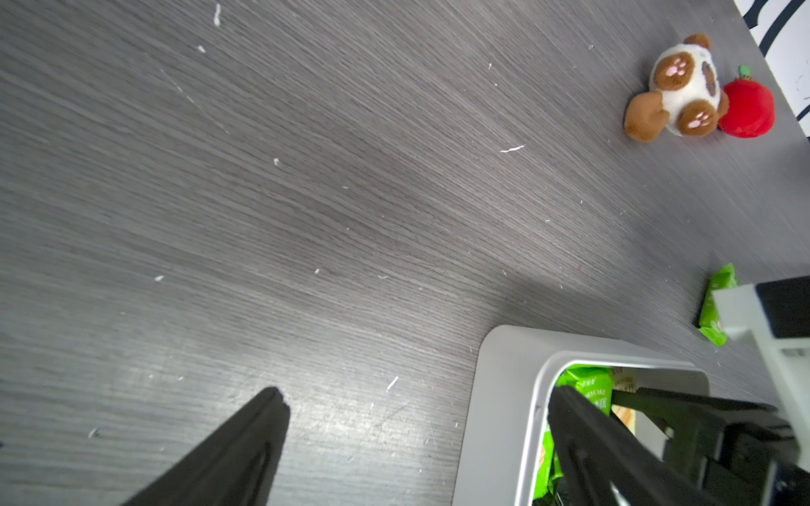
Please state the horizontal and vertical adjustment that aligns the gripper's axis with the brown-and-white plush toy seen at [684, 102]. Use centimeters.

24.7 to the right and 8.1 up

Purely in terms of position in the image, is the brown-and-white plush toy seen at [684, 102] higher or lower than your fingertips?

higher

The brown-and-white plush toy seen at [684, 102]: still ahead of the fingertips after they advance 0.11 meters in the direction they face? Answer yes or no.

yes

